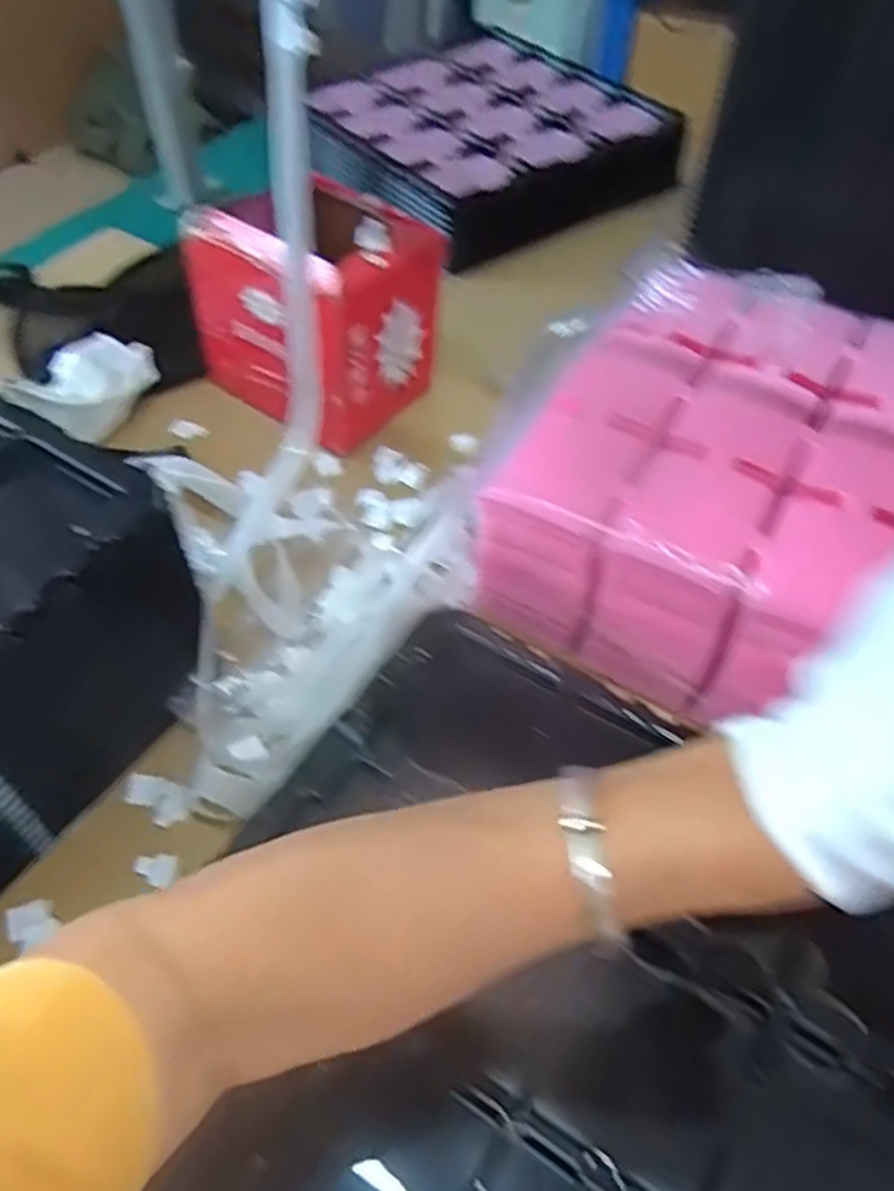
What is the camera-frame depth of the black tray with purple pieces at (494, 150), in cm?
94.0
